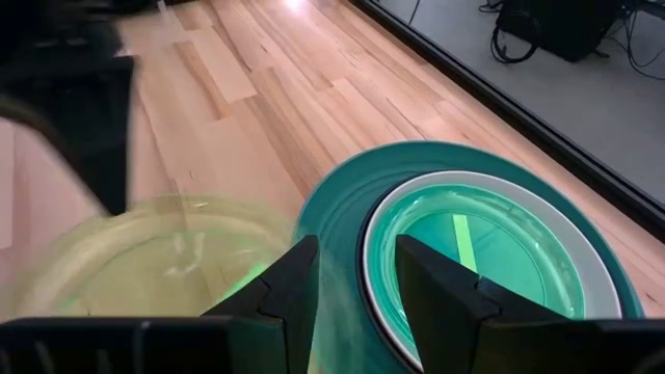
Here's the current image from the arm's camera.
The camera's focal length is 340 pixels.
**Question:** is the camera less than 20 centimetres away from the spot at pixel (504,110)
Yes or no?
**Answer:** No.

